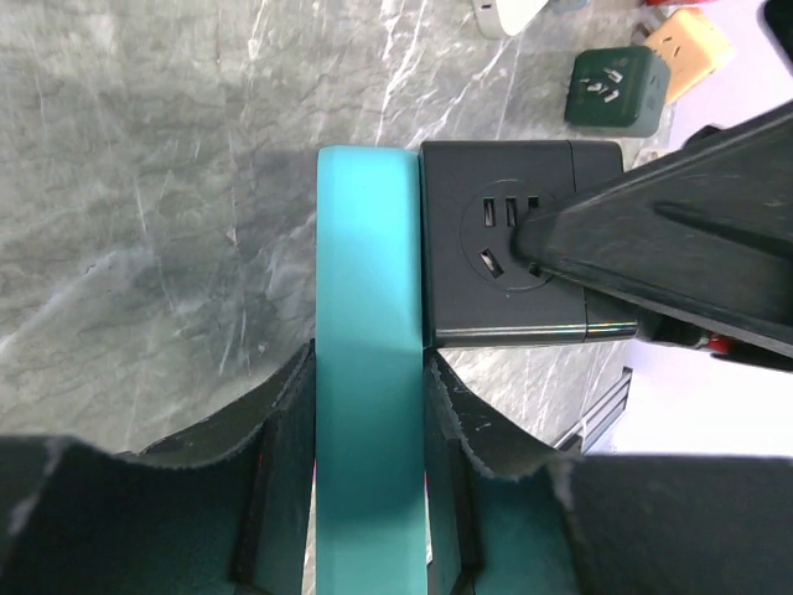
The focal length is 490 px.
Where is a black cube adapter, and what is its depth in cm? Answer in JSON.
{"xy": [486, 300], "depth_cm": 12.9}
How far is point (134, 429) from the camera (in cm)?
19.5
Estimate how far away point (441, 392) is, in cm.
10.6
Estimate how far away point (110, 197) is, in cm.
16.7
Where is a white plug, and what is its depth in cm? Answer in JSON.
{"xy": [499, 17], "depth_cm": 27.3}
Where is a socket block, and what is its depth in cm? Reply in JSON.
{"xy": [617, 83], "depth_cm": 35.6}
